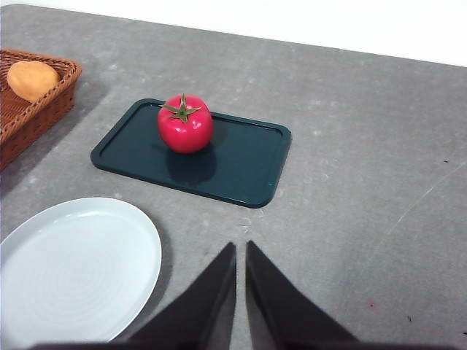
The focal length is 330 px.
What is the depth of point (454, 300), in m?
0.341
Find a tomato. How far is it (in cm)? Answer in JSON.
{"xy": [185, 123], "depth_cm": 43.4}
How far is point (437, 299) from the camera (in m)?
0.342
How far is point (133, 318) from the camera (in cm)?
31.5
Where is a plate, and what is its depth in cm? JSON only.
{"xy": [44, 306], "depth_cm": 33.1}
